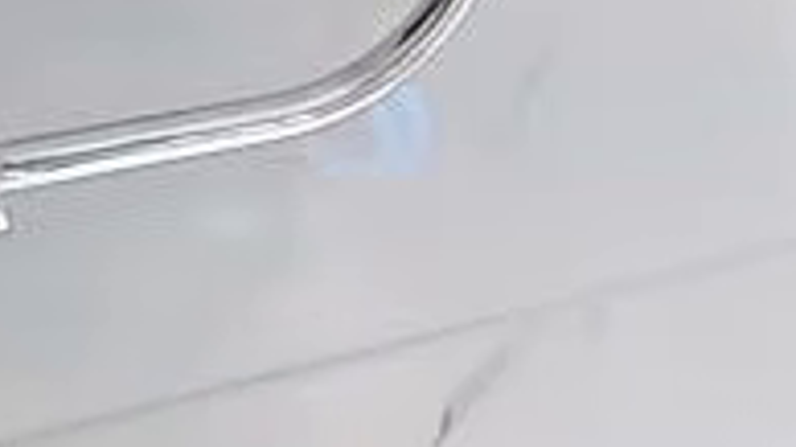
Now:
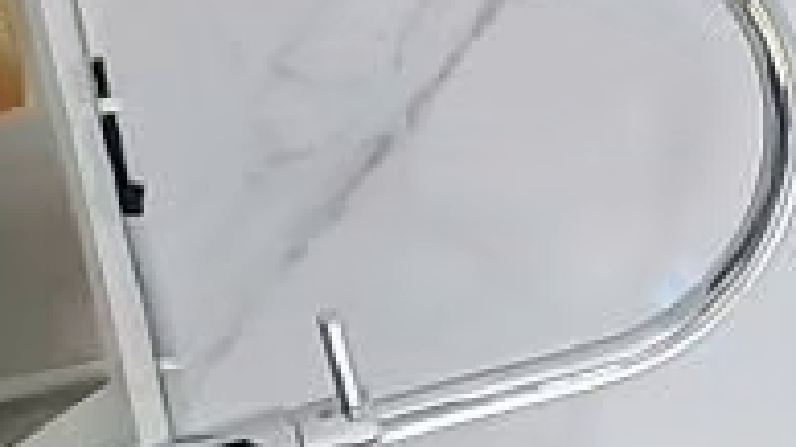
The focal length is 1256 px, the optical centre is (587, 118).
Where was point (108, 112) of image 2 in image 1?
out of view
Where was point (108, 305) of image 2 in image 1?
out of view
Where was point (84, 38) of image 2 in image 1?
out of view
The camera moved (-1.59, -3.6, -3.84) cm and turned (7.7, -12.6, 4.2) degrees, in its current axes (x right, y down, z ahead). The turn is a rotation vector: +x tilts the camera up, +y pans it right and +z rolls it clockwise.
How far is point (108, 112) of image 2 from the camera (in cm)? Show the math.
Same point in image 1: out of view, so can't triangulate
Estimated depth ≈ 61.4 cm
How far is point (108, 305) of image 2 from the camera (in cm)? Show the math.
Same point in image 1: out of view, so can't triangulate
Estimated depth ≈ 52.4 cm
